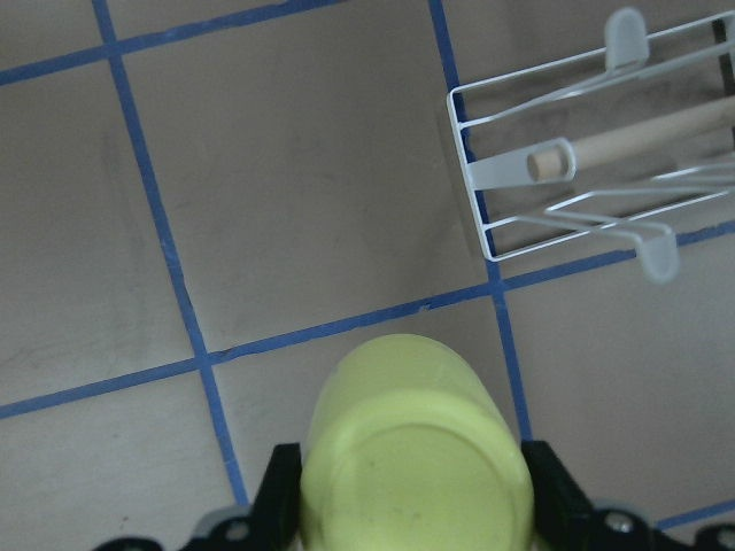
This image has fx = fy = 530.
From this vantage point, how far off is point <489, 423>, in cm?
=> 14.1 cm
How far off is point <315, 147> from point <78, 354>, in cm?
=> 24.2 cm
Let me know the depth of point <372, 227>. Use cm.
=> 41.2 cm
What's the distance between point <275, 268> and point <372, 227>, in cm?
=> 8.1 cm
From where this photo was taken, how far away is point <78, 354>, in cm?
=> 41.1 cm
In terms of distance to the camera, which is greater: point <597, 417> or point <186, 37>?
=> point <597, 417>
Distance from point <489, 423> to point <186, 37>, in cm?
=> 36.2 cm
